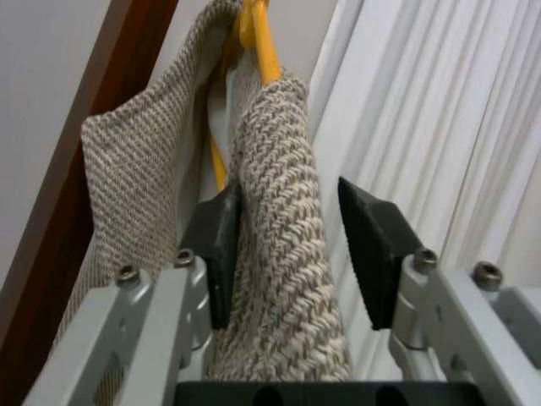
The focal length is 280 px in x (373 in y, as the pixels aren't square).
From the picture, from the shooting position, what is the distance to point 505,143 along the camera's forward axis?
0.412m

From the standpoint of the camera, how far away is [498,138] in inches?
16.47

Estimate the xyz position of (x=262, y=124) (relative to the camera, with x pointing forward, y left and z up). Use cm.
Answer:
(12.9, 0.3, 2.8)

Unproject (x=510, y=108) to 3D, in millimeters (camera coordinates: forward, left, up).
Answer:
(414, -371, 110)

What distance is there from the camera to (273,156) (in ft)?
0.401

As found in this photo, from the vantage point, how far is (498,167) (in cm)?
41.4

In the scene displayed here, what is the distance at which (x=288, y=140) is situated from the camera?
0.124 meters

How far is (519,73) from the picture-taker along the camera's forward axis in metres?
0.419

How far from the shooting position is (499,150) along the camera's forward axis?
1.361 ft

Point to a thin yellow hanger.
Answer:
(262, 33)

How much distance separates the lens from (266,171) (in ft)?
0.400
